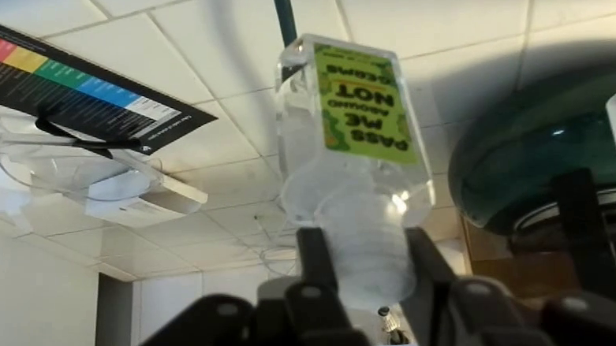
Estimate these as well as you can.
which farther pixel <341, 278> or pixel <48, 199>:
pixel <48, 199>
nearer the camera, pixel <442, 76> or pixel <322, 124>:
pixel <322, 124>
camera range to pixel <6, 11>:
333 mm
